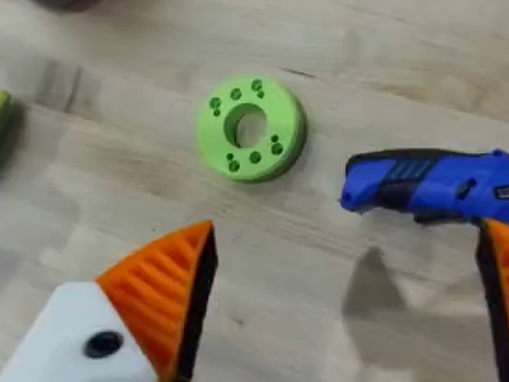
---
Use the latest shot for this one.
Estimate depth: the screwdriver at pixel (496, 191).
31.7 cm
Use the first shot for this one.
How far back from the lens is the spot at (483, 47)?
37.6 cm
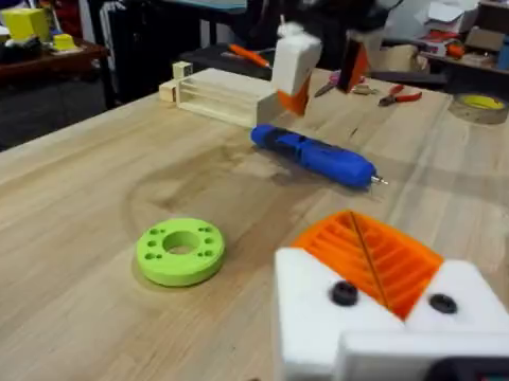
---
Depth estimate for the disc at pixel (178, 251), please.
40.8 cm
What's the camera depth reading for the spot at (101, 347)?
31.4 cm
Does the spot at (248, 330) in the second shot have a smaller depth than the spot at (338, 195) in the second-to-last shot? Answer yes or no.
yes
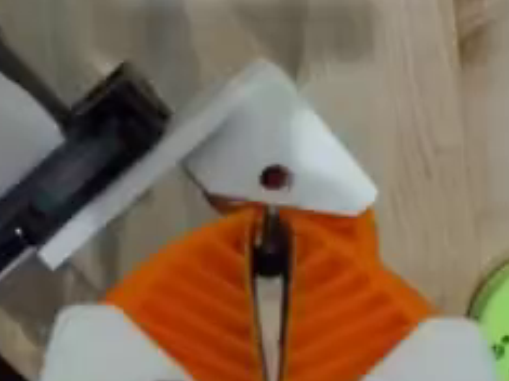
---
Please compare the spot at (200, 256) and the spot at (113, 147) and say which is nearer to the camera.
the spot at (200, 256)
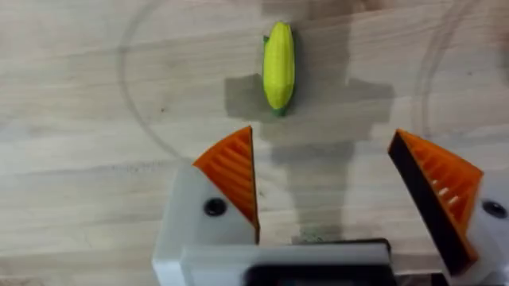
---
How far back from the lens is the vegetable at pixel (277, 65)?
29.5 cm
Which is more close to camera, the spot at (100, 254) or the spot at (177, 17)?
the spot at (177, 17)
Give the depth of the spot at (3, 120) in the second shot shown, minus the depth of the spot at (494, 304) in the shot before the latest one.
230.5 cm
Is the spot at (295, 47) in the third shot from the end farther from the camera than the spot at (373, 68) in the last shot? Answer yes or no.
yes
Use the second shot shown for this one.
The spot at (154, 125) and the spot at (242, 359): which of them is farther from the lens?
the spot at (154, 125)
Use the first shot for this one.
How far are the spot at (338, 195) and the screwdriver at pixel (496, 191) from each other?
12.5 cm
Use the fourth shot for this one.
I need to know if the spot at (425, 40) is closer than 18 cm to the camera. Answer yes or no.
no
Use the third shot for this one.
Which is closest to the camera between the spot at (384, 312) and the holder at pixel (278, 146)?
the spot at (384, 312)
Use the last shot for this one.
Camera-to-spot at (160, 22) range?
32.3 cm
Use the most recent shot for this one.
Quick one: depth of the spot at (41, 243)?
39.7 cm
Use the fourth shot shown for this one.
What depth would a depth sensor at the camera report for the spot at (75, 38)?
33.3 cm
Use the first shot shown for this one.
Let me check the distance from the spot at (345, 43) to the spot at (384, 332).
23.5 cm
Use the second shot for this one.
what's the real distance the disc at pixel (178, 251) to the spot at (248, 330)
12.1 cm
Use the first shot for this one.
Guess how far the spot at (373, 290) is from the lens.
37.9 cm
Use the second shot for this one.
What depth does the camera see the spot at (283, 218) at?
46.8 cm
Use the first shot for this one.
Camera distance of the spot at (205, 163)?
45.2 cm
